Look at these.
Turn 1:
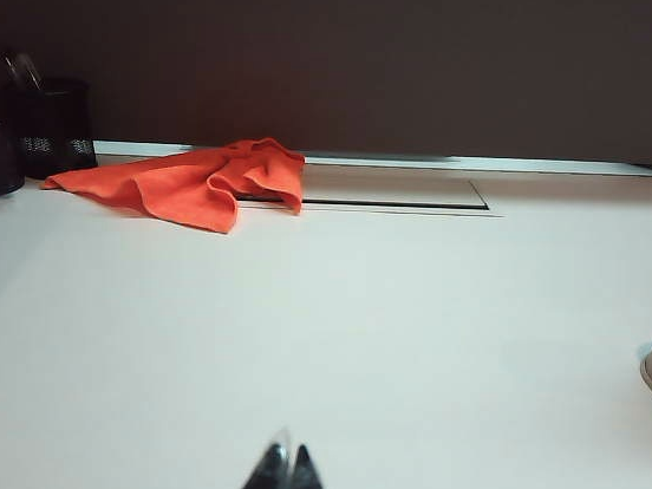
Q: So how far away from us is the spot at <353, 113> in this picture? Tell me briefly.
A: Roughly 67.9cm.
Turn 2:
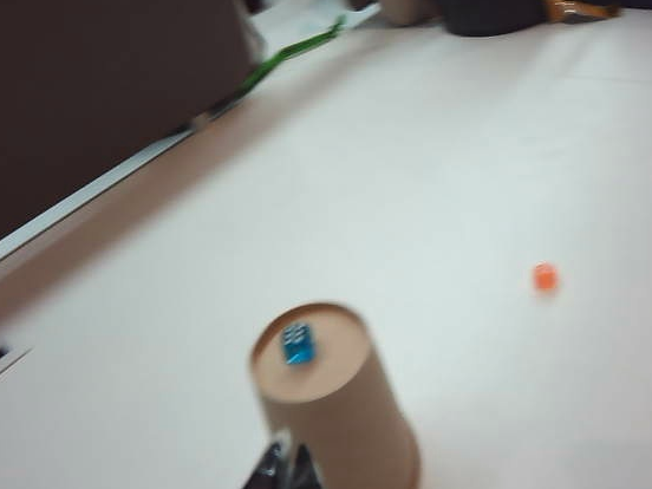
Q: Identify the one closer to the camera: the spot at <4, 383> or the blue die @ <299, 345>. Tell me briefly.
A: Should be the blue die @ <299, 345>.
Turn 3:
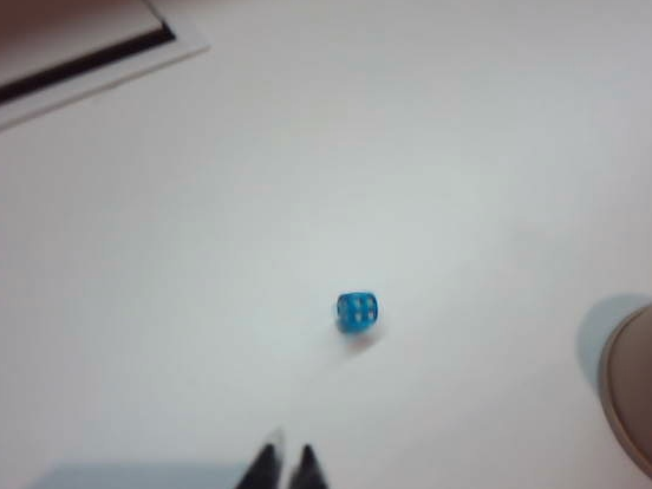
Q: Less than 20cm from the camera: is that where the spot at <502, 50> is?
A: no
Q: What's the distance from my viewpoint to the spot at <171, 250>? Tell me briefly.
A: 21.7cm, roughly.
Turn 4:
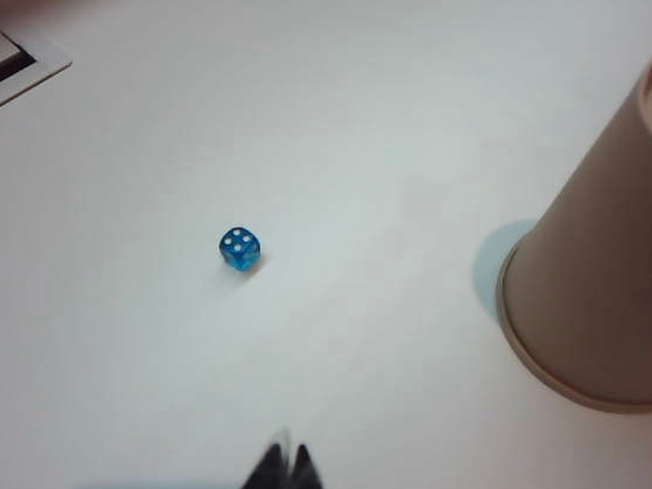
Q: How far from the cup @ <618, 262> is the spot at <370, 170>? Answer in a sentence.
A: It's about 12.0cm.
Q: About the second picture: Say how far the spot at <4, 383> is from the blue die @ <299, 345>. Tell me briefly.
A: Around 28.4cm.
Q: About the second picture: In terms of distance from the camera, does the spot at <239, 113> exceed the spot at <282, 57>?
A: no
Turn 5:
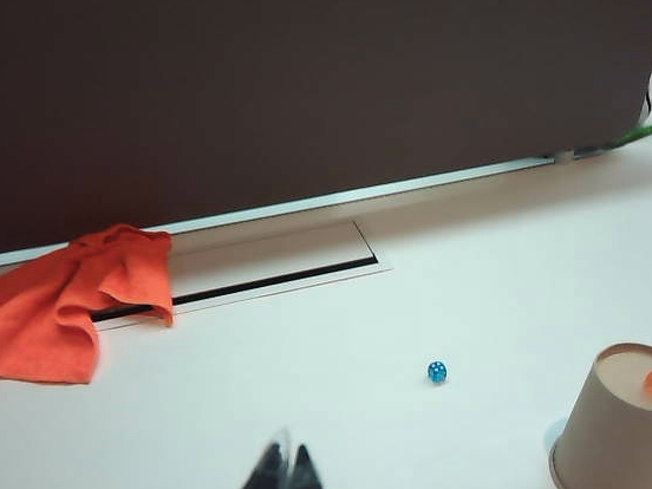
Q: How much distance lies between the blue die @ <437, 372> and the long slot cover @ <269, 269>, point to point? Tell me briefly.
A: Around 22.3cm, point to point.
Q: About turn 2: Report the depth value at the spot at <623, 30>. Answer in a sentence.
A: That's 60.8cm.
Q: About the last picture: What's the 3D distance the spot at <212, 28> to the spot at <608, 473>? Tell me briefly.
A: Roughly 48.2cm.
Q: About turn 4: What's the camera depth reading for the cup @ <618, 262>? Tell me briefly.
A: Roughly 13.3cm from the viewpoint.
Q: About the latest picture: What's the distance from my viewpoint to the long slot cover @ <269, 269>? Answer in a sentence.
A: It's roughly 57.2cm from the lens.
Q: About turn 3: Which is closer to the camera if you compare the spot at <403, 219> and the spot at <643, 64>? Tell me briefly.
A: Going with the spot at <403, 219>.
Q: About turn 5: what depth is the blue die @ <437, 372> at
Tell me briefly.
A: Around 42.3cm.
